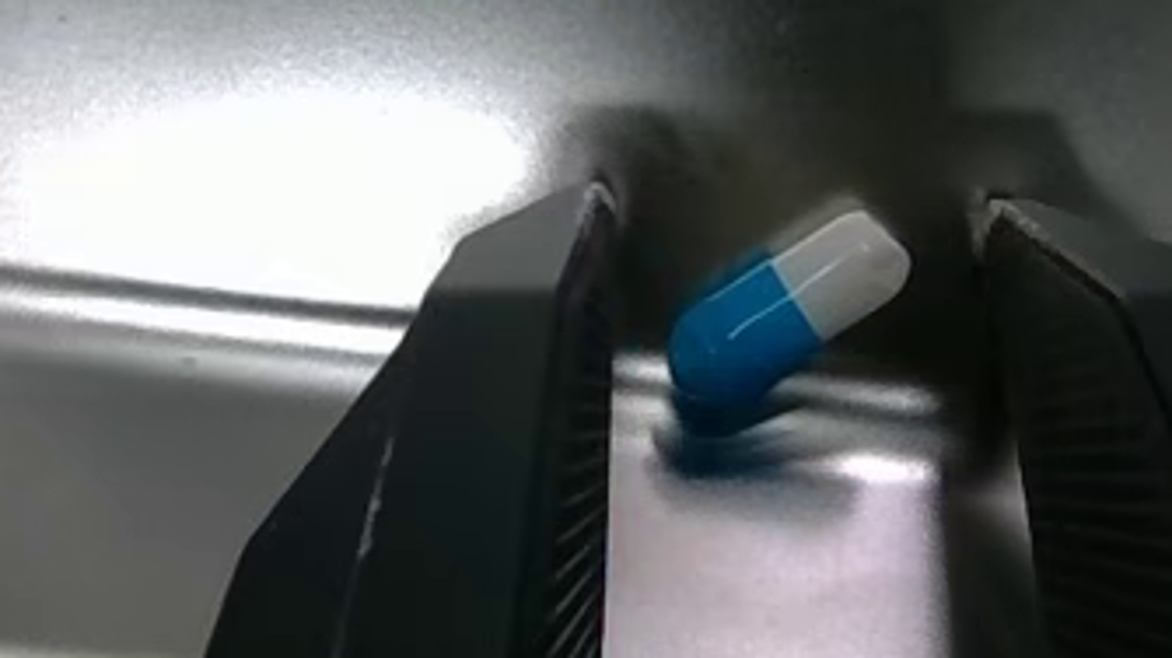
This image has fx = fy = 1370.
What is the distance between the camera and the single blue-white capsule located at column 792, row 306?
About 10.5 cm.

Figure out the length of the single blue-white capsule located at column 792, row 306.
close to 2.0 cm

